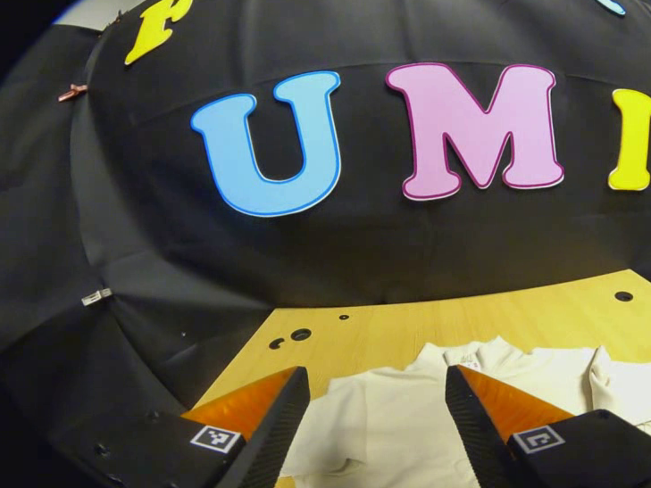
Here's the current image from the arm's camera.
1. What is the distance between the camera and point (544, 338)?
It's 0.419m away.
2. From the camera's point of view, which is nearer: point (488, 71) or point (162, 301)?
Point (488, 71) is closer.
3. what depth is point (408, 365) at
It's about 0.476m away.
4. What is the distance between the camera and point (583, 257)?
It's 0.508m away.
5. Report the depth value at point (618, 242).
Estimated at 0.453m.
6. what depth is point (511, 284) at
It's about 0.595m away.
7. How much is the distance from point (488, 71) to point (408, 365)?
~0.670m
